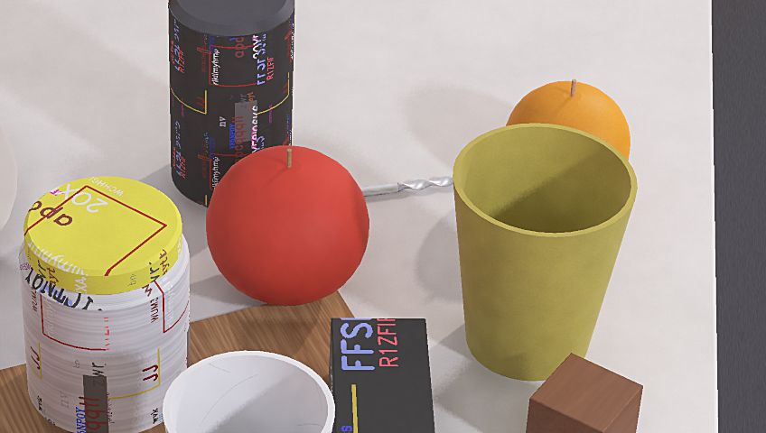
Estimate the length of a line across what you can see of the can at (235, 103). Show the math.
Actual size ~ 6.5 cm
Opposite edges: (170, 103), (292, 103)
Size in pixels = 292 - 170 = 122 px
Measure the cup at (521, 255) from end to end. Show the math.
Actual size ~ 12.8 cm
Opposite edges: (486, 367), (562, 125)
Size in pixels = sqrt((562 - 486)**2 + (367 - 125)**2) = 254 px
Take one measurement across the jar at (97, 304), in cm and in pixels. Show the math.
Actual size ~ 7.8 cm
Opposite edges: (22, 305), (189, 303)
Size in pixels = sqrt((189 - 22)**2 + (305 - 303)**2) = 167 px
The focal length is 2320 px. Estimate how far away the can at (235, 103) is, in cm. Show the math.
Depth = focal length * actual size / size in pixels = 2320 * 6.5 / 122 = 123.6 cm
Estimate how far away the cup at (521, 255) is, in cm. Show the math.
Depth = focal length * actual size / size in pixels = 2320 * 12.8 / 254 = 116.9 cm
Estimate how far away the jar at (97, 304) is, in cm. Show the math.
Depth = focal length * actual size / size in pixels = 2320 * 7.8 / 167 = 108.4 cm
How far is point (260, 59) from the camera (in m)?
1.202
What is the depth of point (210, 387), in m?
1.025
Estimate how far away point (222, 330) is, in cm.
118.5
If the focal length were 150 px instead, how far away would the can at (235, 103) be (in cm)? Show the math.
Depth = focal length * actual size / size in pixels = 150 * 6.5 / 122 = 8.0 cm
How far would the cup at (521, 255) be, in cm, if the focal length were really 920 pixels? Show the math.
Depth = focal length * actual size / size in pixels = 920 * 12.8 / 254 = 46.4 cm
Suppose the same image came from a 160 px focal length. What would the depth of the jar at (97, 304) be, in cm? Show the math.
Depth = focal length * actual size / size in pixels = 160 * 7.8 / 167 = 7.5 cm
